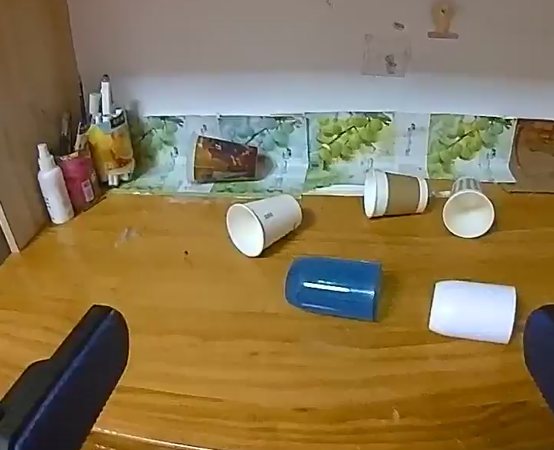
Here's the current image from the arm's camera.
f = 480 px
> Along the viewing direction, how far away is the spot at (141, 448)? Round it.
42 centimetres
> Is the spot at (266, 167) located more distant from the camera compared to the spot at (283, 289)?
yes
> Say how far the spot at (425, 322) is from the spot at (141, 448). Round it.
34 centimetres
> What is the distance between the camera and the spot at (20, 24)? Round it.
60 centimetres
